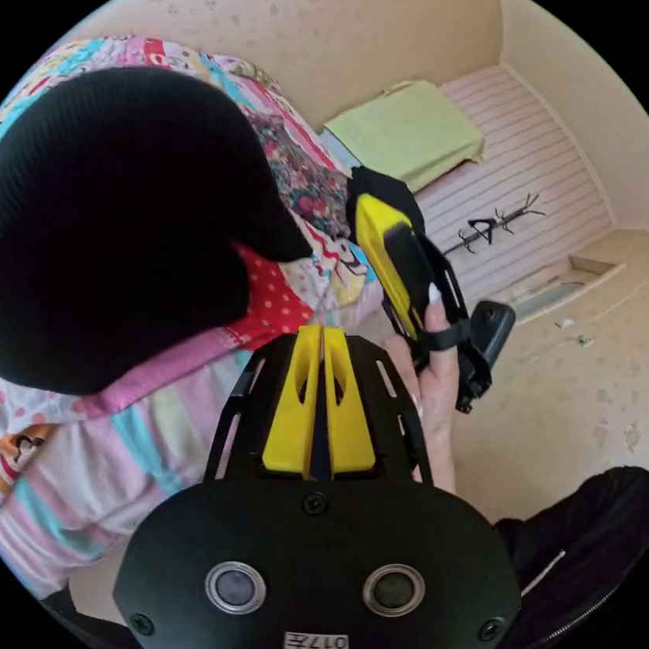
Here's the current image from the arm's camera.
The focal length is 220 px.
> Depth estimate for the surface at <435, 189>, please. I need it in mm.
1754 millimetres
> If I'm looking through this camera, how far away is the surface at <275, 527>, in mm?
38 millimetres
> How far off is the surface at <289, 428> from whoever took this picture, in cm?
7.0 centimetres
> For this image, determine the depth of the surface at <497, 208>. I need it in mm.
1580 millimetres
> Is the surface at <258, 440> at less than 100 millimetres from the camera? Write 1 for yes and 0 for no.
1
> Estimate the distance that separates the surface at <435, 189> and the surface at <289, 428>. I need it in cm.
241.3 centimetres
